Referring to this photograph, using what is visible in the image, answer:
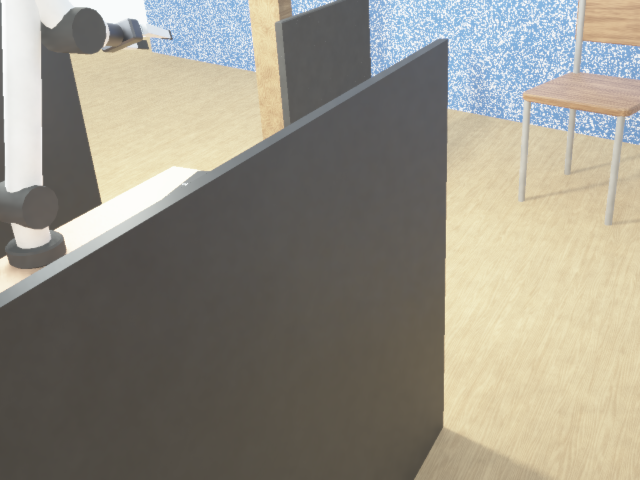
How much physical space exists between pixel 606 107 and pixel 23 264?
2.083 meters

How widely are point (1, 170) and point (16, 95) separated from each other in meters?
0.515

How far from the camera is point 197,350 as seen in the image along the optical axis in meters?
0.826

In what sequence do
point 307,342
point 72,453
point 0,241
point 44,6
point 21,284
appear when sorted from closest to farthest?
point 21,284 < point 72,453 < point 307,342 < point 44,6 < point 0,241

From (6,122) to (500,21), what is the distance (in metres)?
3.092

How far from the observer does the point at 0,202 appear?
136.9 centimetres

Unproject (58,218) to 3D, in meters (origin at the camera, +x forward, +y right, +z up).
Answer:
(1.959, -0.709, 0.058)

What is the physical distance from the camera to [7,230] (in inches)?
71.63

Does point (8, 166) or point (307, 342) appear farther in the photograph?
point (8, 166)

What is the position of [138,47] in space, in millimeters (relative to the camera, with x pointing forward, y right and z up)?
(1618, -406, 431)

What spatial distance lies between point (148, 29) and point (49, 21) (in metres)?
0.234

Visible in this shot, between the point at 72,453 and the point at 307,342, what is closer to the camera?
the point at 72,453

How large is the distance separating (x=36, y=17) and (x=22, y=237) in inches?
16.23

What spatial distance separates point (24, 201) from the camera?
1343 mm

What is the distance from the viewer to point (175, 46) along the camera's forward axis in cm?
615.5

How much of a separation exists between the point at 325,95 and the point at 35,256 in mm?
1828

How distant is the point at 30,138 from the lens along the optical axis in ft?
4.428

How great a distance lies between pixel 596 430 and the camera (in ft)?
5.837

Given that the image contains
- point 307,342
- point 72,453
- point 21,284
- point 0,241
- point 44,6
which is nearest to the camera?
point 21,284

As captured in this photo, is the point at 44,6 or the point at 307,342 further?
the point at 44,6

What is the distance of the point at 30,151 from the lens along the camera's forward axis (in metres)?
1.355

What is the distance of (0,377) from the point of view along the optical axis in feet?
1.928

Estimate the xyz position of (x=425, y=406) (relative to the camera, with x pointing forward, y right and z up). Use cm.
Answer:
(166.0, 24.2, -38.2)
